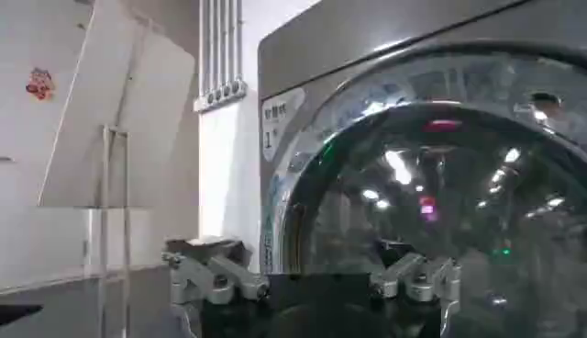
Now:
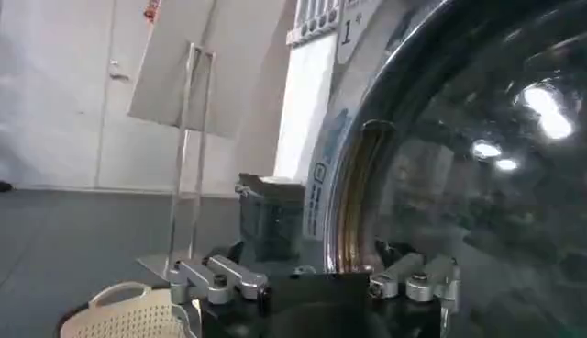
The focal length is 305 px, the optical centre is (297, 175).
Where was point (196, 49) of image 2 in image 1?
[111, 130]
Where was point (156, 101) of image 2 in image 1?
[70, 182]
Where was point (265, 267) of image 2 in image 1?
hidden
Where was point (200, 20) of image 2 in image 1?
[110, 104]
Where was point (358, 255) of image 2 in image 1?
hidden
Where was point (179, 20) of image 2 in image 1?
[89, 106]
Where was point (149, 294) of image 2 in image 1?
out of view
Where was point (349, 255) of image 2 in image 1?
hidden
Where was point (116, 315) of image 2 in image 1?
out of view
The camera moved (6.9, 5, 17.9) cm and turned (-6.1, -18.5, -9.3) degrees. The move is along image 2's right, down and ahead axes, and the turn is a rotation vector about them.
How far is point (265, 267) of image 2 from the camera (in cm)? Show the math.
Match in image 1: hidden, so can't triangulate
Depth by eye ≈ 149.3 cm
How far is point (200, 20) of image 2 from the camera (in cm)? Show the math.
Match in image 1: (110, 104)
Lens distortion: small
Without the rotation = (110, 104) rotated by (6.1, 18.5, 9.3) degrees = (237, 60)
Shift in y = 60 - 20 = 40 px
Pixels from centre = 60 - 175 = -115 px
Depth = (focal length * move down - pixels from centre * move ahead) / shift = (305 * 5 - (-115) * 17.9) / 40 = (1525 - (-2058.5)) / 40 = 3583.5 / 40 = 89.6 cm
